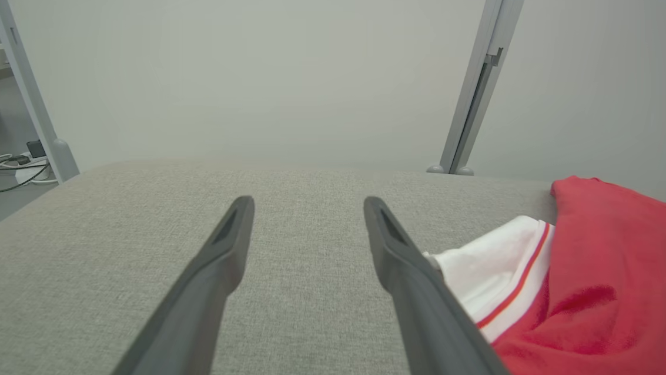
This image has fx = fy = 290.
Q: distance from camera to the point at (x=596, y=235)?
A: 212 millimeters
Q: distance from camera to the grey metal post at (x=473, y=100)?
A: 622 millimeters
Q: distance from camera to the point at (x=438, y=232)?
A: 268 millimeters
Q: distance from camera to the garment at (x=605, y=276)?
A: 175 millimeters
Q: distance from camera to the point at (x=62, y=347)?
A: 157 millimeters
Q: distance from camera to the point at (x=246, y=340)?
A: 171 millimeters
